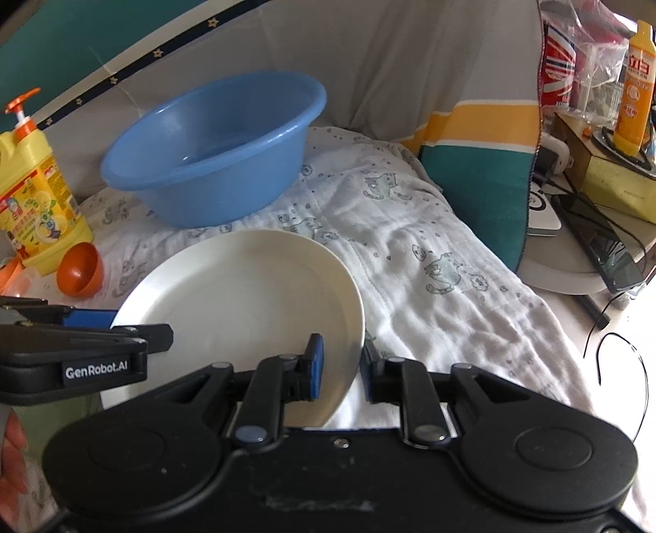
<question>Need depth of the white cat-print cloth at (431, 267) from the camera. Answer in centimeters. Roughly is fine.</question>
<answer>About 23 cm</answer>
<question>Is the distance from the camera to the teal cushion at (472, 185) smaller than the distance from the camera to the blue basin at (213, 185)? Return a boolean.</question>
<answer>False</answer>
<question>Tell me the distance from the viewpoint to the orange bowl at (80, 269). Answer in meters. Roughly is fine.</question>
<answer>About 0.25 m</answer>
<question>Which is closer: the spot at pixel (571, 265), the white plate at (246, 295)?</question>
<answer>The white plate at (246, 295)</answer>
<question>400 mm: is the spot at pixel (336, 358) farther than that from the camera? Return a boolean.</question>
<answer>False</answer>
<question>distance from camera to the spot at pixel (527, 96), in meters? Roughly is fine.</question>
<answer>About 0.24 m</answer>
